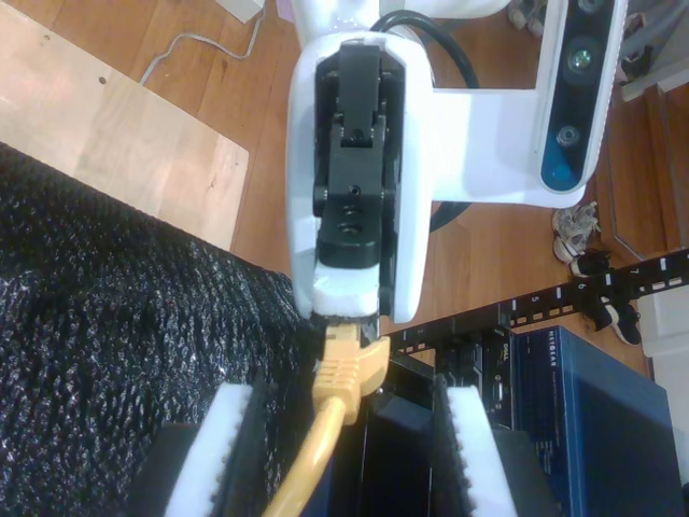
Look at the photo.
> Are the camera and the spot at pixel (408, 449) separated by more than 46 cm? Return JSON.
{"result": true}
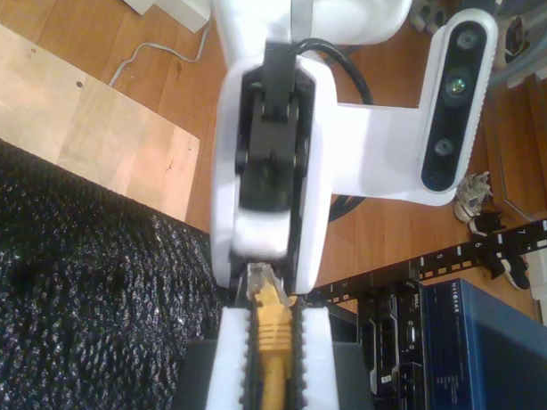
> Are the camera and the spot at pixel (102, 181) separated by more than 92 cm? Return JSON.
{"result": false}
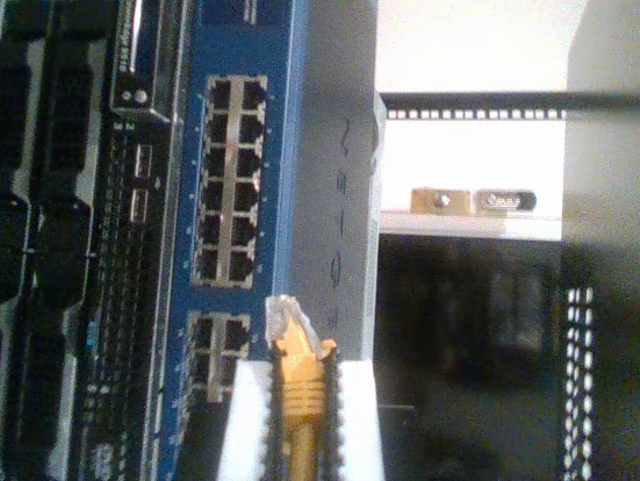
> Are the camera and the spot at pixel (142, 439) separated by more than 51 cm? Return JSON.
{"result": false}
